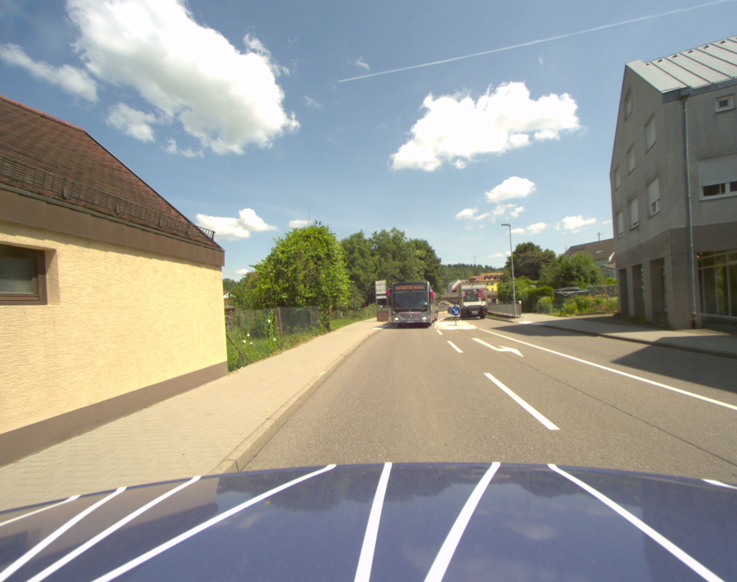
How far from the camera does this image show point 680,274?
1082 centimetres

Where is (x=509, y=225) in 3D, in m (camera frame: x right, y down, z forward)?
(11.67, -5.33, 25.66)

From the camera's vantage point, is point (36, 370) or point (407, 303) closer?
point (36, 370)

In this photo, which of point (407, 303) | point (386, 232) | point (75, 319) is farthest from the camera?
point (386, 232)

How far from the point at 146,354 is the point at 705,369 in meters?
10.9

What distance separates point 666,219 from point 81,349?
16.7 meters

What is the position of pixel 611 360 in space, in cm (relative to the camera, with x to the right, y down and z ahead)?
(649, 186, 802)

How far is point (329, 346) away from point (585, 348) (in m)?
8.92

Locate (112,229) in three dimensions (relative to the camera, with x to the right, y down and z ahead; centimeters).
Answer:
(-344, -83, 461)

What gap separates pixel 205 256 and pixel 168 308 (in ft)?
4.36

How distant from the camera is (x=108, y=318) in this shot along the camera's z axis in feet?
14.1

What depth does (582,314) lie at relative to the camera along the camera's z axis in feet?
71.5

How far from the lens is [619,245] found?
17.7m

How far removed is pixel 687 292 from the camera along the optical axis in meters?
10.7

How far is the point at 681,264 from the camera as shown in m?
10.8

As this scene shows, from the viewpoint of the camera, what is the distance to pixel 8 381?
3.22 m

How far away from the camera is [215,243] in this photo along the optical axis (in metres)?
7.59

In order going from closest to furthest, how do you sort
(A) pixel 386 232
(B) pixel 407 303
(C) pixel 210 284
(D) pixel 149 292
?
(D) pixel 149 292 → (C) pixel 210 284 → (B) pixel 407 303 → (A) pixel 386 232

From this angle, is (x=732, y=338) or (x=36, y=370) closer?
(x=36, y=370)

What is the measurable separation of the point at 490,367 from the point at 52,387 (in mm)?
7727

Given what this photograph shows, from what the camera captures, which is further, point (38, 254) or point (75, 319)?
point (75, 319)

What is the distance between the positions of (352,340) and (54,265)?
10808 millimetres

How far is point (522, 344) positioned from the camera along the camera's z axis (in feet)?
38.5
